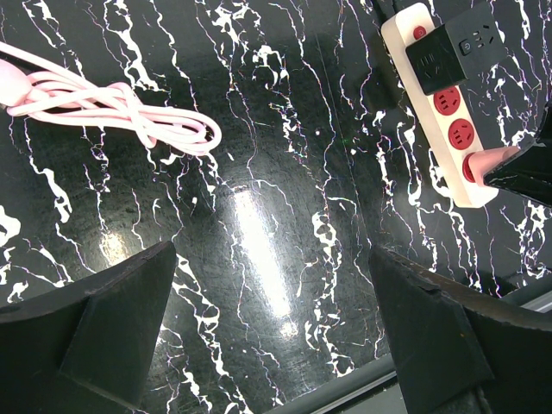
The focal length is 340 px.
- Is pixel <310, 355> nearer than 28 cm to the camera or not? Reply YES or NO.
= NO
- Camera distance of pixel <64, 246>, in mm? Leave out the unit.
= 318
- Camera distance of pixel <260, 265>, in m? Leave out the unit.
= 0.37
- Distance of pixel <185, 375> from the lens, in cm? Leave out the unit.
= 36
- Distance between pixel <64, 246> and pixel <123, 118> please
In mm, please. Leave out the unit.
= 135
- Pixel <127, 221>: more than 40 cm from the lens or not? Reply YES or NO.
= NO
